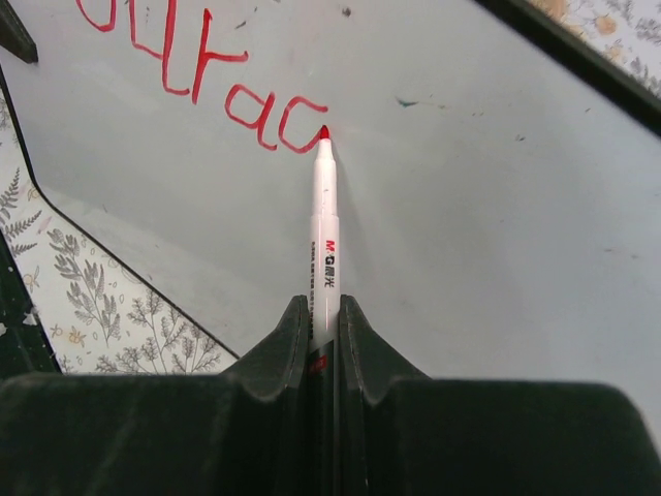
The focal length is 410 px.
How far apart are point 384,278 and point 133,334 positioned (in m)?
0.253

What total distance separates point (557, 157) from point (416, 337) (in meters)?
0.102

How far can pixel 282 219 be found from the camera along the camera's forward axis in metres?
0.186

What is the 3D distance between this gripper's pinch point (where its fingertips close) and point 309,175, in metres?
0.051

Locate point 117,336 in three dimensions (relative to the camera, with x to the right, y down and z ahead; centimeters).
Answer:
(-17.7, 6.9, 33.4)

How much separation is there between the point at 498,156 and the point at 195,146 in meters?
0.132

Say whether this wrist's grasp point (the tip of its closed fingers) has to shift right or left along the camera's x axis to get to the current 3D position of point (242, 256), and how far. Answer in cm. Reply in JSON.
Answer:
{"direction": "left", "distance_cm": 4.8}

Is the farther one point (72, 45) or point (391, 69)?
point (72, 45)

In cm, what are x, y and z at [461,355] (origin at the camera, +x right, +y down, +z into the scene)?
(5.7, 4.6, 17.8)

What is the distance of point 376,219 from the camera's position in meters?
0.156

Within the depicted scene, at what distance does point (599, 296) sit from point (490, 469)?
4.98 inches

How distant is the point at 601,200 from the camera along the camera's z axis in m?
0.113

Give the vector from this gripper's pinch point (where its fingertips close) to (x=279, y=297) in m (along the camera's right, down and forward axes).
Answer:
(-0.028, 0.006, 0.082)

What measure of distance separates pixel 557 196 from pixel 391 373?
3.09 inches

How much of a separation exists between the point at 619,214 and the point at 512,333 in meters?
0.061

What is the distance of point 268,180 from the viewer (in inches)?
6.88

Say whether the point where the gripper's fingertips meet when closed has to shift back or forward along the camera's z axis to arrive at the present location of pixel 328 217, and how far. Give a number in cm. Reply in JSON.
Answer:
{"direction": "back", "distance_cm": 1.8}

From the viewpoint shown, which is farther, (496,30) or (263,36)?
(263,36)

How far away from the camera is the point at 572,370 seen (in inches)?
5.97

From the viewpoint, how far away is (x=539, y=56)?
0.331 feet

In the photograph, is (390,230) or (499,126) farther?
(390,230)

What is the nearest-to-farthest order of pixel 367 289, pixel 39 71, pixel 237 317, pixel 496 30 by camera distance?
1. pixel 496 30
2. pixel 367 289
3. pixel 39 71
4. pixel 237 317

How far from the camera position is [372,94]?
0.412 ft

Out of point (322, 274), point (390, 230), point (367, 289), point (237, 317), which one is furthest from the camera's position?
point (237, 317)

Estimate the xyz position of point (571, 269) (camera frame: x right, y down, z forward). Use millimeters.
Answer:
(77, 5, 129)

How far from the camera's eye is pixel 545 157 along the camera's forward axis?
0.371 feet

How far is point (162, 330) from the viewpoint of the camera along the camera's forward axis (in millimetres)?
335
